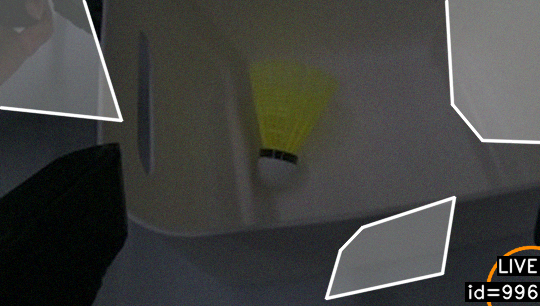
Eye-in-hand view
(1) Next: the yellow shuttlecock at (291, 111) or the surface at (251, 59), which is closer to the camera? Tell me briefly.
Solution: Going with the yellow shuttlecock at (291, 111).
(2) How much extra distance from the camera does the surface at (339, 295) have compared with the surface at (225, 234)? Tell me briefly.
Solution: Roughly 13.0 centimetres farther from the camera.
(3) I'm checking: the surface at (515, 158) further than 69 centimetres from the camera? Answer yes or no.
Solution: No.
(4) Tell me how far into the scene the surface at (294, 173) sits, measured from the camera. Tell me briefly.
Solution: Somewhere near 28.4 centimetres.
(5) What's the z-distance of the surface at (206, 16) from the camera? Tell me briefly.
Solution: 28.8 centimetres.
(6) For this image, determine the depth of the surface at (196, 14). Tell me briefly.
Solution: 28.3 centimetres, roughly.
